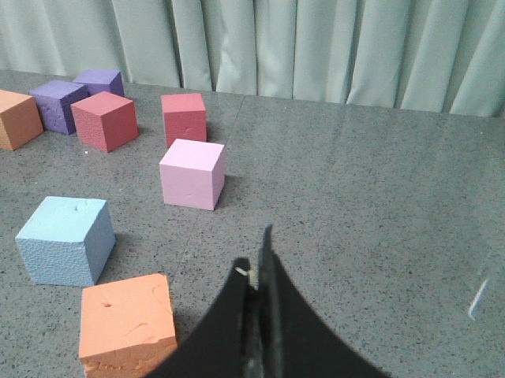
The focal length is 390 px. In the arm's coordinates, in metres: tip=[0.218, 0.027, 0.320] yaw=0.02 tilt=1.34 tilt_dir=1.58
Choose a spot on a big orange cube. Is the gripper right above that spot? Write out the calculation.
Big orange cube: at (127, 319)
Going straight down, the gripper lands: below the image
Error right in the image: about -0.092 m
Error up in the image: about 0.098 m
Image right, in the arm's axes = (cos(yaw), sin(yaw)) = (cos(0.02), sin(0.02)) = (1.000, 0.020)
Image up, in the arm's axes = (-sin(yaw), cos(yaw)) = (-0.020, 1.000)
Move = error right * image right + error up * image up = -0.092 * (1.000, 0.020) + 0.098 * (-0.020, 1.000) = (-0.094, 0.096) m
Target = tip + move = (0.218, 0.027) + (-0.094, 0.096) = (0.124, 0.123) m
Length of the move = sqrt((-0.094)^2 + 0.096^2) = 0.134 m
Lined up (within 0.02 m)? 0.134 >= 0.02, so no
